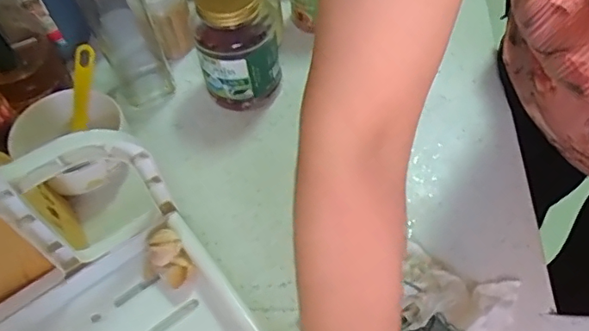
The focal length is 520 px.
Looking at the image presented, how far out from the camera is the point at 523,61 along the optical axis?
51.9cm

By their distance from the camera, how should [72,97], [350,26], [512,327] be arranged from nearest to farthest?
[350,26]
[512,327]
[72,97]

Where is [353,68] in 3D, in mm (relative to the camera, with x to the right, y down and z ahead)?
(30, -49, 263)

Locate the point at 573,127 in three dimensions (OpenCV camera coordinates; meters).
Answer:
(0.240, -0.033, 0.434)

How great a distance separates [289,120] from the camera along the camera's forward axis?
1.827 ft

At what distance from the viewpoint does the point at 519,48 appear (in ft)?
1.716

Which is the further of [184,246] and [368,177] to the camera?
[184,246]

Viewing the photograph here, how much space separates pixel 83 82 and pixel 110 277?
0.643 ft

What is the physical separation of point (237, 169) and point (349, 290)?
27.2 centimetres

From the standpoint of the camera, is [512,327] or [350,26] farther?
[512,327]

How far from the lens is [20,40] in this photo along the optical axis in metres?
0.517

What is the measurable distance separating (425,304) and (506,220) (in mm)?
140

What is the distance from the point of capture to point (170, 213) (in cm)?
47.5

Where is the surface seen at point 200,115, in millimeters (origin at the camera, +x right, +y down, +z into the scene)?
(-103, -55, 578)

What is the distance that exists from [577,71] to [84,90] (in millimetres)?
441

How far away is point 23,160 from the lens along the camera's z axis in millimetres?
353

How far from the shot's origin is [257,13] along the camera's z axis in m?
0.502

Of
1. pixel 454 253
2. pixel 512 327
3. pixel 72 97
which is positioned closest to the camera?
pixel 512 327

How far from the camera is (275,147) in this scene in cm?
54.4

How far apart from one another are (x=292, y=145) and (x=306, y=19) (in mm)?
168

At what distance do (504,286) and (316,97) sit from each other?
0.907 feet

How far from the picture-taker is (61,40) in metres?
0.616

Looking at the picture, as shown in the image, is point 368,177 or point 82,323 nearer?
point 368,177
